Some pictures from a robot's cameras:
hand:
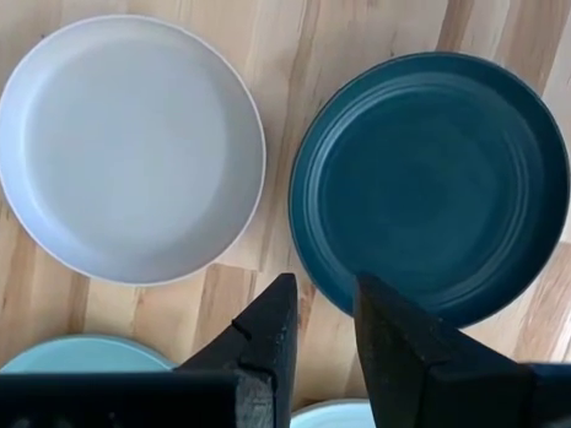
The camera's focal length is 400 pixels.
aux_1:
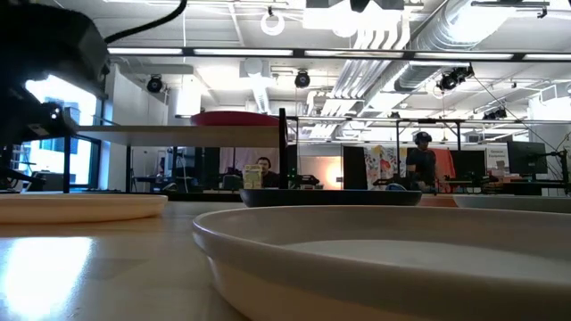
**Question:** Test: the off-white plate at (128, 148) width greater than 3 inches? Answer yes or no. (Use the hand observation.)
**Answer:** Yes

